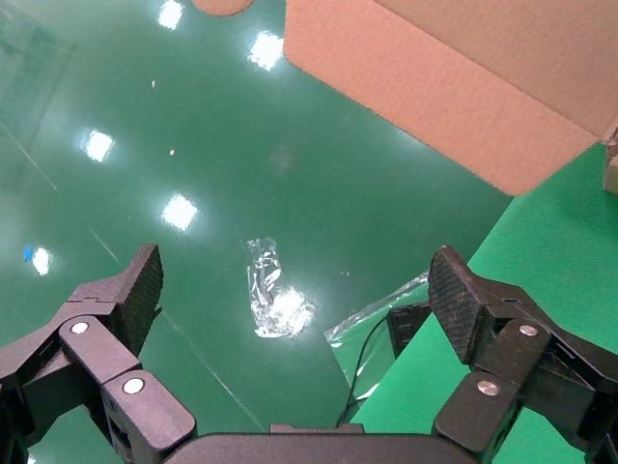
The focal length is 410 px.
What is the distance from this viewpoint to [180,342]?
41.0 centimetres

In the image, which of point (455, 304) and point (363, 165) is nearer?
point (455, 304)

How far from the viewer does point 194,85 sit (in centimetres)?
47.4

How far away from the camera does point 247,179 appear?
1.403 ft

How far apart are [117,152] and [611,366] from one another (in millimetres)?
505

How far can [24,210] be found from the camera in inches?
20.03

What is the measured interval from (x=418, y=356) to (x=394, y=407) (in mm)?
37

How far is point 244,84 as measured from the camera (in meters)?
0.454

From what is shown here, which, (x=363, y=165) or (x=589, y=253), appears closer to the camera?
(x=589, y=253)

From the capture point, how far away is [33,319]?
1.530ft

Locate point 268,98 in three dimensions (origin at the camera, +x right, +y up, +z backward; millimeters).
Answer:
(-44, 144, -441)

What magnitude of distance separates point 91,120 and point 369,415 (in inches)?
18.71

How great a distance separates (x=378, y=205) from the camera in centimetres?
38.1

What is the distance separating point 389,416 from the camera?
0.916 ft

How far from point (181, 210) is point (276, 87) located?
0.553 feet

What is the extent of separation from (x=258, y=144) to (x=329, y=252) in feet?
0.465

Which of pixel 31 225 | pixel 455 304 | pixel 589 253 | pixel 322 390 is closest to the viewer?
pixel 455 304

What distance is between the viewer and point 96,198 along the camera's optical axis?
0.480 metres

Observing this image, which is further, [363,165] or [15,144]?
[15,144]

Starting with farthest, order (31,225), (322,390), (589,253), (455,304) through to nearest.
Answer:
(31,225)
(322,390)
(589,253)
(455,304)

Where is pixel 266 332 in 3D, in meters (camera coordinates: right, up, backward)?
(-0.042, -0.094, -0.387)

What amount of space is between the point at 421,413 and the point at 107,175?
1.386 feet

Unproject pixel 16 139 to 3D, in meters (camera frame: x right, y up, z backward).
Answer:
(-0.410, 0.129, -0.543)
